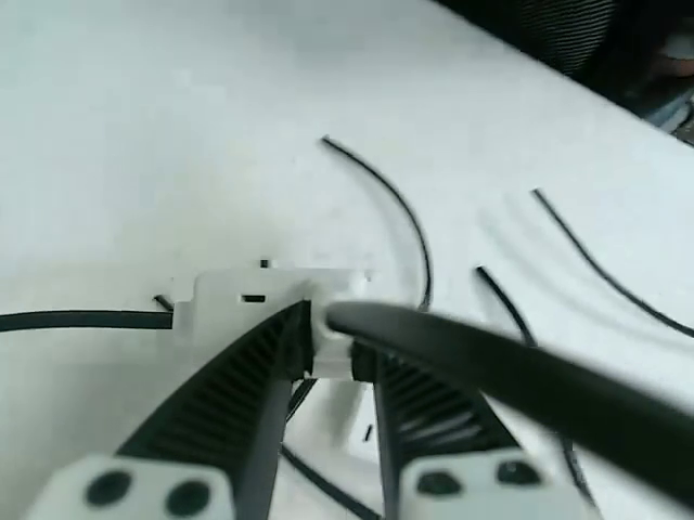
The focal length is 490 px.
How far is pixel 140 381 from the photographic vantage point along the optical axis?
0.205m

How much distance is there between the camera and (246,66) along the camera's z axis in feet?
0.931

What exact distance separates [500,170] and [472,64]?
0.080 meters

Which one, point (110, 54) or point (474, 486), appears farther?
point (110, 54)

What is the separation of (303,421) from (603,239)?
183mm

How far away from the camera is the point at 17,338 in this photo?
8.13 inches

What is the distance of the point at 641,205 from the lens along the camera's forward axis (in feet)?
0.907

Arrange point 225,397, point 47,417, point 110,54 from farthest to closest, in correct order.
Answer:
point 110,54 > point 47,417 > point 225,397

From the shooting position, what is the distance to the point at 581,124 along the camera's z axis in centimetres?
29.8

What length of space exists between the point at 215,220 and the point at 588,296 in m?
0.190

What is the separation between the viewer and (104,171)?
0.802ft

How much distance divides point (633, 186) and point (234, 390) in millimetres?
267

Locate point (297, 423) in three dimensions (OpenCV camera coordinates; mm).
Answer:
(-25, 68, 205)

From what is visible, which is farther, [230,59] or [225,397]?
[230,59]

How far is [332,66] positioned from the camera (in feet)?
0.959

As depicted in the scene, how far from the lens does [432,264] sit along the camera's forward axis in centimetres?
24.5

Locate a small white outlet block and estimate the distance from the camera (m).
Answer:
[244,304], 0.142 m

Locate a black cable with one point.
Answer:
[510, 374]

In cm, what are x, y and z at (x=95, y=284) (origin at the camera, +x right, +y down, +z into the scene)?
(-11.8, 1.1, 22.0)
